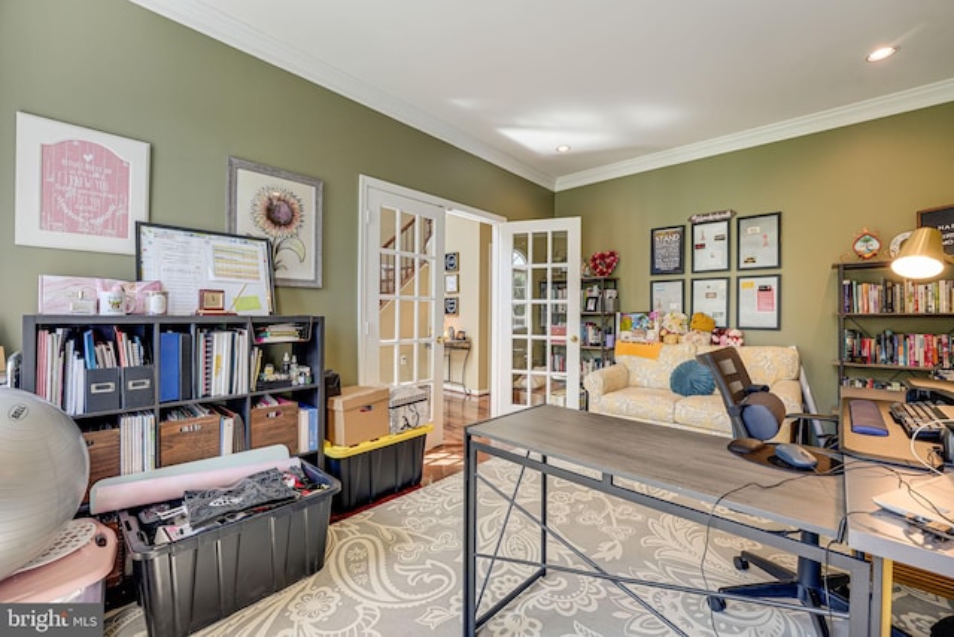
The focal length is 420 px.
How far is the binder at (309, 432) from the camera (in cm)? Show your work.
Opposite edges: (307, 405), (308, 453)
Actual size: about 27.2 cm
Size in pixels = sqrt((308 - 307)^2 + (453 - 405)^2) = 48 px
Depth = focal length * actual size / size in pixels = 420 * 27.2 / 48 = 238.0 cm
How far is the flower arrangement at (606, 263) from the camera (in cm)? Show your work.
Opposite edges: (588, 262), (619, 262)
Actual size: about 33.6 cm
Size in pixels = 619 - 588 = 31 px
Depth = focal length * actual size / size in pixels = 420 * 33.6 / 31 = 455.2 cm
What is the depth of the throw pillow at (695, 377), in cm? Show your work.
Opposite edges: (669, 378), (713, 378)
Actual size: about 36.8 cm
Size in pixels = 713 - 669 = 44 px
Depth = focal length * actual size / size in pixels = 420 * 36.8 / 44 = 351.3 cm
